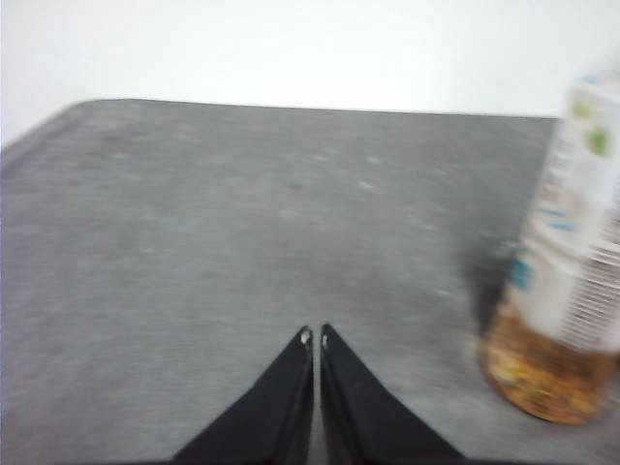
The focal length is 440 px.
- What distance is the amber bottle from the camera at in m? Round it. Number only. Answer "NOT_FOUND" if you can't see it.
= 0.21
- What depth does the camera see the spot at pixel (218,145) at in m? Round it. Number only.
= 0.56
